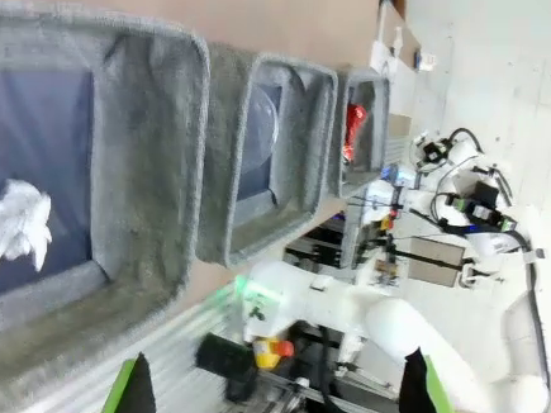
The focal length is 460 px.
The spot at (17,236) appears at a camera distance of 26.9cm.
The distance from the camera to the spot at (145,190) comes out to 38.7cm.
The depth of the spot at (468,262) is 241.4cm.
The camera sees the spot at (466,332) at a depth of 366.0cm.
